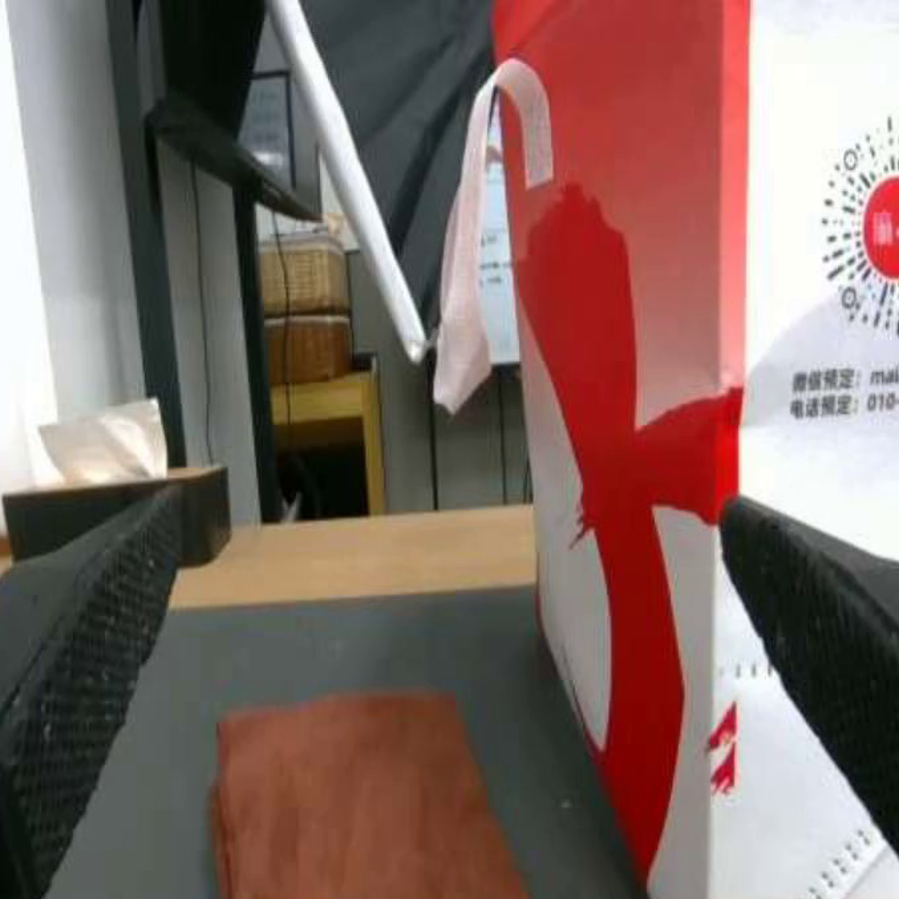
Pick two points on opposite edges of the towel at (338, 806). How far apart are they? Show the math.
Real span ≈ 12.0 cm
Opposite edges: (213, 806), (489, 806)
Span in the image = 489 - 213 = 276 px
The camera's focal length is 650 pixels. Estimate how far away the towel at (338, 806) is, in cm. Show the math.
Depth = focal length * real span / span in the image = 650 * 12.0 / 276 = 28.3 cm
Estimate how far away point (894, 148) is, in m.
0.167
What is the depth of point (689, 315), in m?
0.180
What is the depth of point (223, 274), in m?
1.233
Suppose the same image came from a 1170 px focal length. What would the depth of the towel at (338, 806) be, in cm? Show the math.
Depth = focal length * real span / span in the image = 1170 * 12.0 / 276 = 50.9 cm
